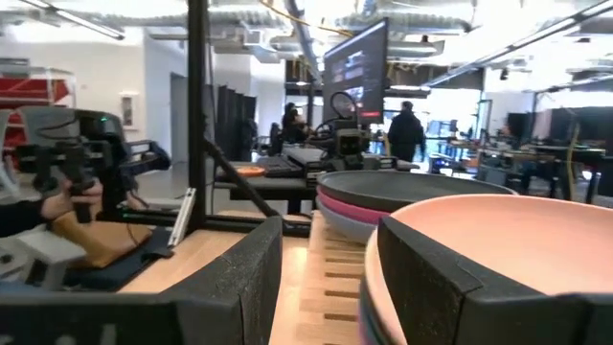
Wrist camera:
Compared to pixel column 477, row 206, how much farther from the lens is pixel column 78, row 97? Answer in centimetres. Return JSON.
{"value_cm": 411.2}
Estimate depth: pixel column 203, row 271. Answer in centimetres. Return JSON.
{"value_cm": 6.6}
Please verify whether the lens is less than 10 cm from pixel column 607, row 241. Return JSON.
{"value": false}
Tell me the distance from the viewpoint to pixel column 411, row 310. Answer in centimetres. Return JSON.
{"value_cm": 8.1}
